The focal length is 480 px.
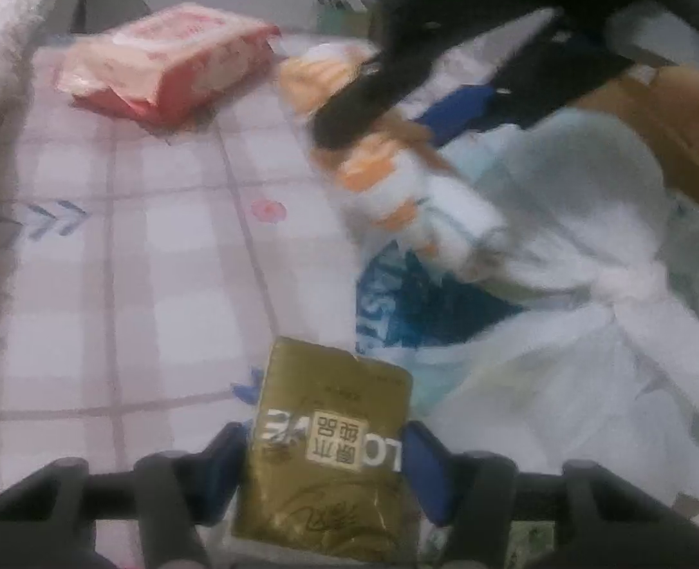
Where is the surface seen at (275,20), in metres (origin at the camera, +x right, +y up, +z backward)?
(-0.269, 1.016, -1.628)

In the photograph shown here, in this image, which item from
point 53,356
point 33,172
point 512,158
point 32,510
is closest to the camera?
point 32,510

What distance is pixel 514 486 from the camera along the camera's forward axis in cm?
8.5

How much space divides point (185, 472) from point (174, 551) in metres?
0.036

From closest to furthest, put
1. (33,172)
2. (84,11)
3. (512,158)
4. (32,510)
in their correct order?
(32,510) → (512,158) → (33,172) → (84,11)

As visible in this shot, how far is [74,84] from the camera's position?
304mm

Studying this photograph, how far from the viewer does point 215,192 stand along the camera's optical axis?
0.283 m

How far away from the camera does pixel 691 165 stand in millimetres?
229

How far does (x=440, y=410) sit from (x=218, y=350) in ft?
0.332

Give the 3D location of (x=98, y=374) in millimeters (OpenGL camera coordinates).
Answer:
(-109, -38, -185)

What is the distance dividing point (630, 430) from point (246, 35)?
1.278 ft

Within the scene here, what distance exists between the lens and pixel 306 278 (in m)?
0.250

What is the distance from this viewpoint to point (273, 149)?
32.8cm

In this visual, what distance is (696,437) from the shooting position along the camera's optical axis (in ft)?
0.473

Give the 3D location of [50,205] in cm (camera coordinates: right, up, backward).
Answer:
(-17.7, 5.0, -24.4)

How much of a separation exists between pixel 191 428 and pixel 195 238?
0.113 metres

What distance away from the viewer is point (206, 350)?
0.683ft

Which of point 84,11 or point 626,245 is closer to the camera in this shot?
point 626,245

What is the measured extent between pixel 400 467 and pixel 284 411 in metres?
0.036

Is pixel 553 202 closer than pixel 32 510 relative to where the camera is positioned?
No

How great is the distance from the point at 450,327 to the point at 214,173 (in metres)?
0.182

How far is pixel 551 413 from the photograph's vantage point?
0.506ft

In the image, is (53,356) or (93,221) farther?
(93,221)
